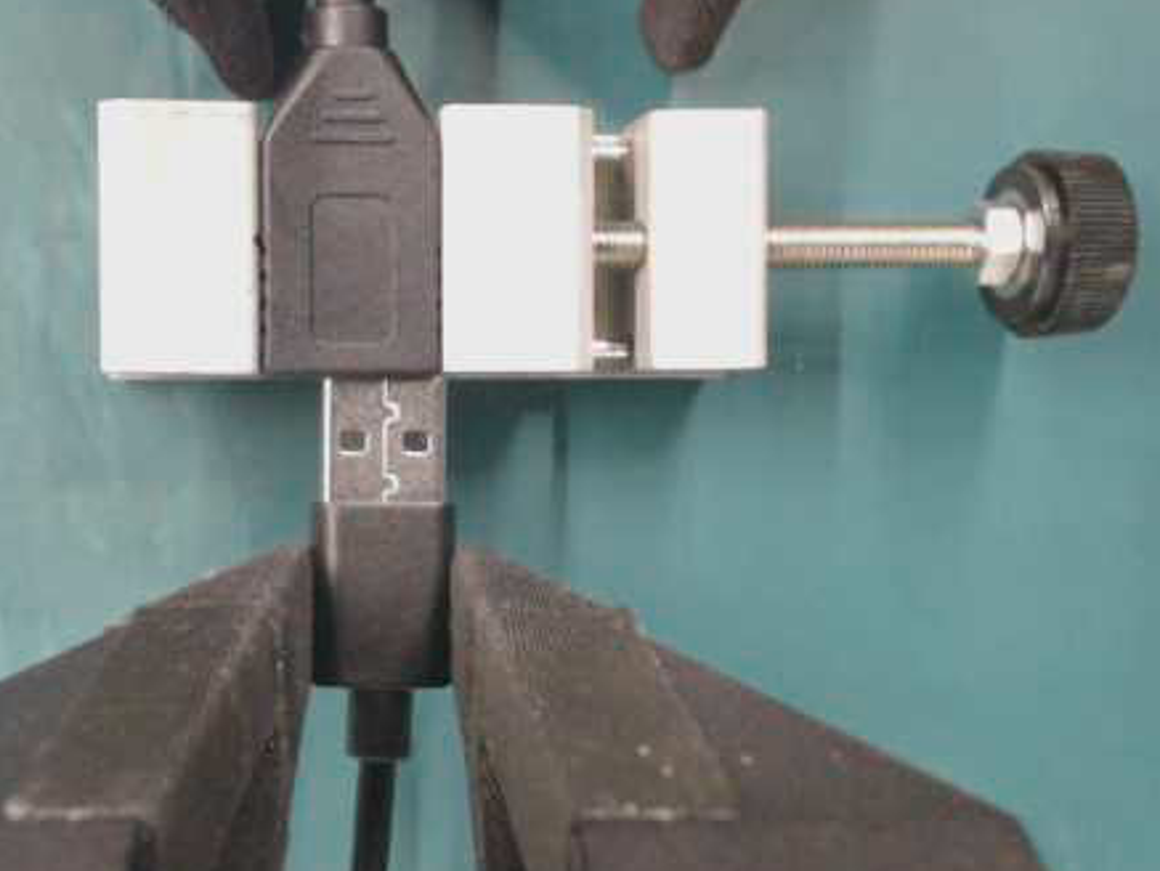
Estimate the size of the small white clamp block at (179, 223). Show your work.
Real span ≈ 2.3 cm
Opposite edges: (179, 102), (179, 375)
Span in pixels = 375 − 102 = 273 px
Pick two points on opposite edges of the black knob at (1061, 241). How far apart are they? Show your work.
Real span ≈ 1.7 cm
Opposite edges: (1057, 332), (1066, 152)
Span in pixels = √((1066 − 1057)² + (332 − 152)²) = 180 px
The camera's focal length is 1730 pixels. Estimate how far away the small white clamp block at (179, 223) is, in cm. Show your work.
Distance = focal length × real span / span in pixels = 1730 × 2.3 / 273 = 14.6 cm
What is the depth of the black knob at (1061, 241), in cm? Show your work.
Distance = focal length × real span / span in pixels = 1730 × 1.7 / 180 = 16.3 cm
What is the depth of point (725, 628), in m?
0.184
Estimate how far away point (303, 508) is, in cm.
17.6
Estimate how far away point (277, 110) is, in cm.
14.7
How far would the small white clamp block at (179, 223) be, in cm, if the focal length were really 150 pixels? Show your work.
Distance = focal length × real span / span in pixels = 150 × 2.3 / 273 = 1.3 cm
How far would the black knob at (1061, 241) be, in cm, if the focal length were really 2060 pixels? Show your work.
Distance = focal length × real span / span in pixels = 2060 × 1.7 / 180 = 19.5 cm
